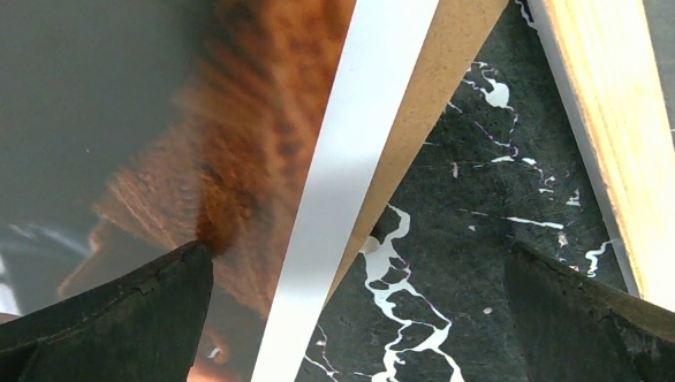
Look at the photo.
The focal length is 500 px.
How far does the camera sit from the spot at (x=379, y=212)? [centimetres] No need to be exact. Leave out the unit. 14
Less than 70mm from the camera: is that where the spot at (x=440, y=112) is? No.
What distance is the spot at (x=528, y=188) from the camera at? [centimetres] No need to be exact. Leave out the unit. 14
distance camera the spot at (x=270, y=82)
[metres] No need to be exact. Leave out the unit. 0.12
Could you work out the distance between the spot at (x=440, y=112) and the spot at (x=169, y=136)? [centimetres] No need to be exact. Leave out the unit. 7
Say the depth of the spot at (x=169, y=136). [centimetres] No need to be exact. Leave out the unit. 13
